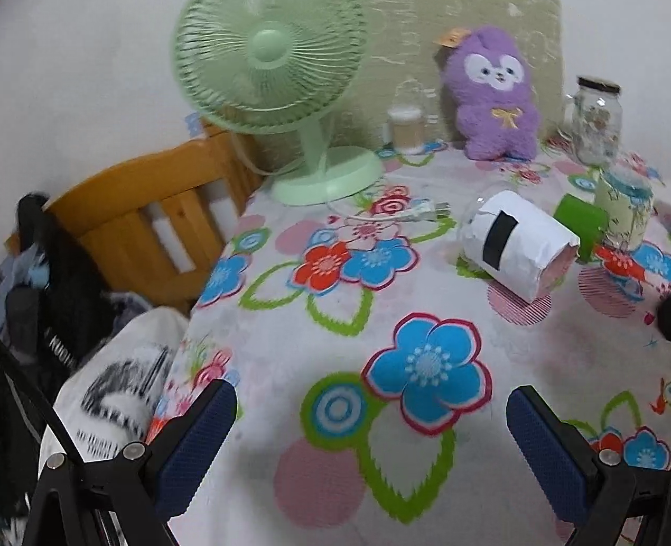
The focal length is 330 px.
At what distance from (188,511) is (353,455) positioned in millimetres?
121

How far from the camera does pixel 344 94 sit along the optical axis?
0.332m

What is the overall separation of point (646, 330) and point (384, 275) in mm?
235

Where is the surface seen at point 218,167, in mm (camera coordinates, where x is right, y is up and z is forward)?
(-210, 186, 531)

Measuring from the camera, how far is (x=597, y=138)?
1.092 feet

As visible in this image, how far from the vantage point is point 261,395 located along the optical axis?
8.64 inches

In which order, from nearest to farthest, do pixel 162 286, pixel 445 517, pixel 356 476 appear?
pixel 445 517
pixel 356 476
pixel 162 286

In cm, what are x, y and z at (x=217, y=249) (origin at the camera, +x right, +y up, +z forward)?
(-25.0, 5.1, 65.5)

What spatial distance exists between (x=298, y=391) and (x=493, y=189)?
0.324 m

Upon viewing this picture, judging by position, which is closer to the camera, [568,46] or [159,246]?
[568,46]

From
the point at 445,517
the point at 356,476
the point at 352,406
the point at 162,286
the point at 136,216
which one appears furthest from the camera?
the point at 162,286

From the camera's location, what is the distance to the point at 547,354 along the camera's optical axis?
184 mm

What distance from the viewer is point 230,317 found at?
292 mm

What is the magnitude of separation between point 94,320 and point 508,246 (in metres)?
0.834

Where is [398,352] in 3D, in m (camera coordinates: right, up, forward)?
(0.044, -0.056, 0.220)

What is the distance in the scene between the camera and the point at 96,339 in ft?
2.008

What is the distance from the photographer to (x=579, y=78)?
0.311 m

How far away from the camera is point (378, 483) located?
0.154 m

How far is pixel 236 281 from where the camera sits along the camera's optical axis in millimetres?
332

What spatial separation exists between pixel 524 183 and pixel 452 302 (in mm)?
236

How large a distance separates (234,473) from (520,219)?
25.9 centimetres

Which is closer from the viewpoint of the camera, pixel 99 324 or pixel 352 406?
pixel 352 406
